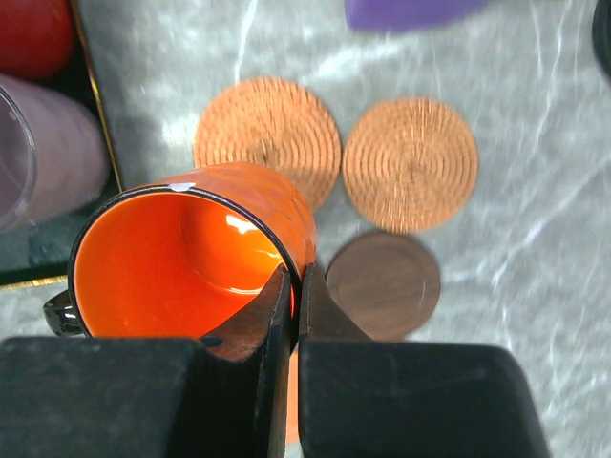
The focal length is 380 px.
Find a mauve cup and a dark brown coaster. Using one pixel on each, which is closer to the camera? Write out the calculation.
Mauve cup: at (53, 156), depth ≈ 20.4 cm
Dark brown coaster: at (383, 277), depth ≈ 28.8 cm
Comparison: 20.4 < 28.8
Closer: mauve cup
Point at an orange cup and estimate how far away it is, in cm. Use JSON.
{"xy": [183, 248], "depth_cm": 19.9}
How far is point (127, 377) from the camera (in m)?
0.032
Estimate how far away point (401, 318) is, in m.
0.294
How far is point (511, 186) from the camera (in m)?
0.281
